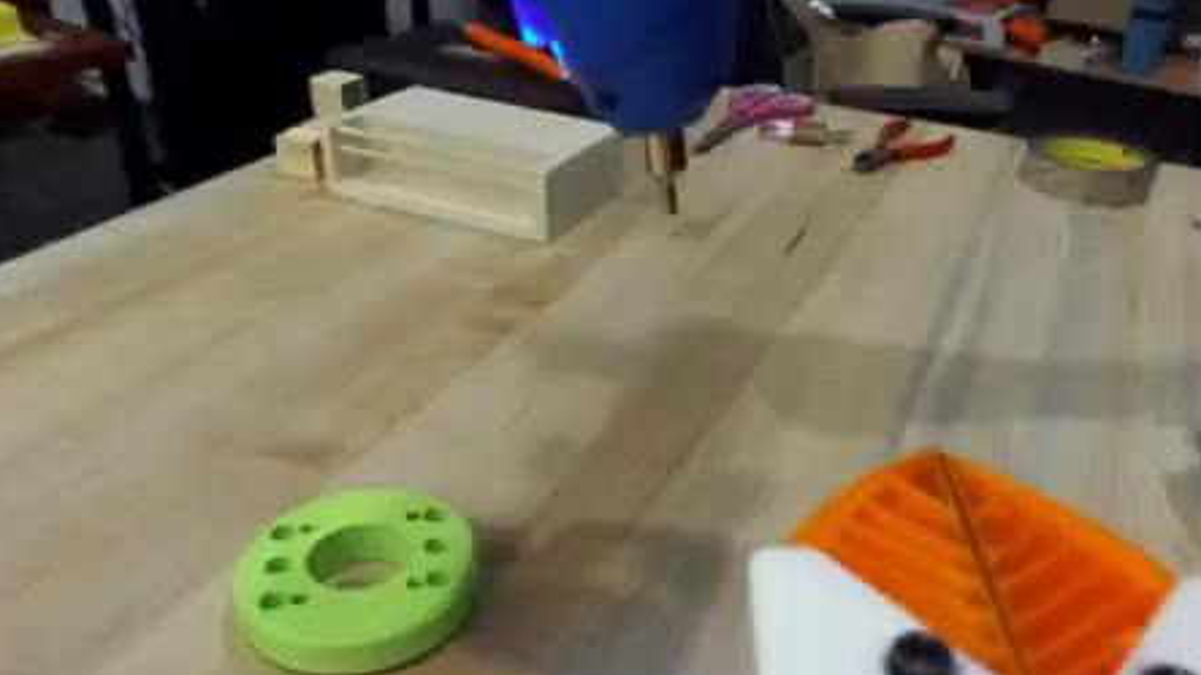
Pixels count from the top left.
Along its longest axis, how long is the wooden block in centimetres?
21.4 cm
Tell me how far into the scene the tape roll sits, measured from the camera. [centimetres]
79.3 cm
